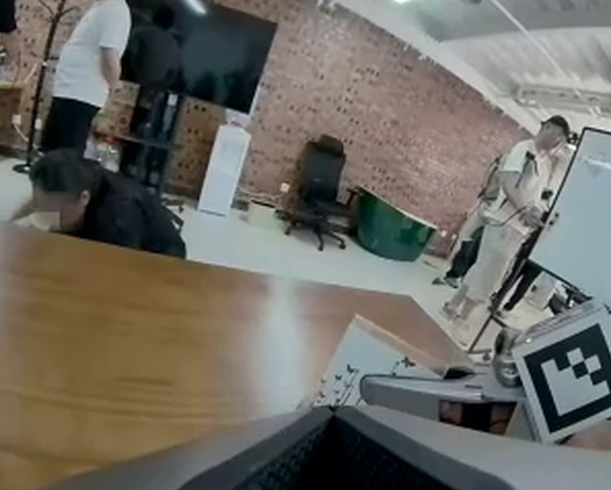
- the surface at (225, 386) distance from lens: 0.3 m.
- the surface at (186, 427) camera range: 0.3 m.
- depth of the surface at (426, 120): 3.6 m.
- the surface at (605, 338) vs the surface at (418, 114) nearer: The surface at (605, 338).
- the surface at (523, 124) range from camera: 4.1 m.
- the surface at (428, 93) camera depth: 3.5 m.
